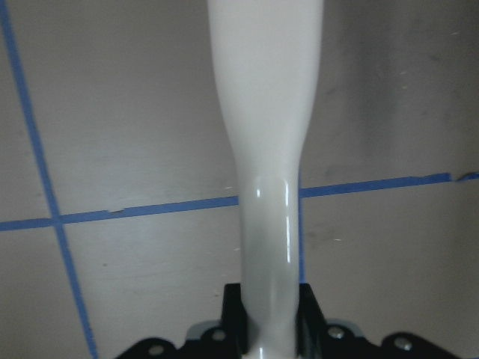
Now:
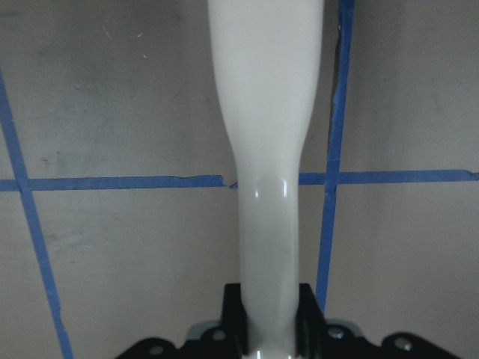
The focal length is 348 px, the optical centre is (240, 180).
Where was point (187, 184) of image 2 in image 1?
[391, 185]
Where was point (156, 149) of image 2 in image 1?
[370, 159]
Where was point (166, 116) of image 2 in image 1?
[381, 133]
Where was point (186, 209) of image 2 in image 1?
[388, 205]
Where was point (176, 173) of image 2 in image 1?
[383, 177]
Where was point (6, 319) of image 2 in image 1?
hidden
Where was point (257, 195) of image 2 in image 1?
moved
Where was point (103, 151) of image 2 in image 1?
[330, 164]
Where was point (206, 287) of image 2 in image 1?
[397, 270]
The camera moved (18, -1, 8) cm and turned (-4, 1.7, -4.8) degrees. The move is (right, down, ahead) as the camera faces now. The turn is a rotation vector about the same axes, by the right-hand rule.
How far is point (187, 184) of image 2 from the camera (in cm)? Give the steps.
Match in image 1: (391, 185)
Lens distortion: small
Corrected for the turn = (391, 185) rotated by (4, -1.7, 4.8) degrees = (379, 173)
Shift in x = 379 - 187 = 192 px
Pixels from centre = 379 - 240 = 139 px
Depth = (focal length * move right - pixels from centre * move ahead) / shift = (348 * 18 - 139 * 8) / 192 = (6264 - 1112) / 192 = 5152 / 192 = 26.8 cm
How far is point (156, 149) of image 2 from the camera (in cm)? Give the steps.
Match in image 1: (370, 159)
Lens distortion: small
Corrected for the turn = (370, 159) rotated by (4, -1.7, 4.8) degrees = (361, 145)
Shift in x = 361 - 156 = 205 px
Pixels from centre = 361 - 240 = 121 px
Depth = (focal length * move right - pixels from centre * move ahead) / shift = (348 * 18 - 121 * 8) / 205 = (6264 - 968) / 205 = 5296 / 205 = 25.8 cm
